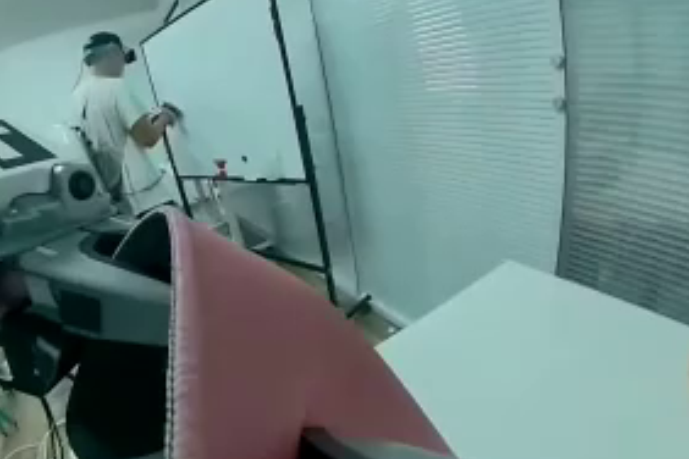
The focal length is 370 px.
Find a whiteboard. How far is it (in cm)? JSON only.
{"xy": [216, 64], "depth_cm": 159.3}
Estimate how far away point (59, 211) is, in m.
0.183
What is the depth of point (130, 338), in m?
0.153
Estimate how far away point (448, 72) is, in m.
1.056
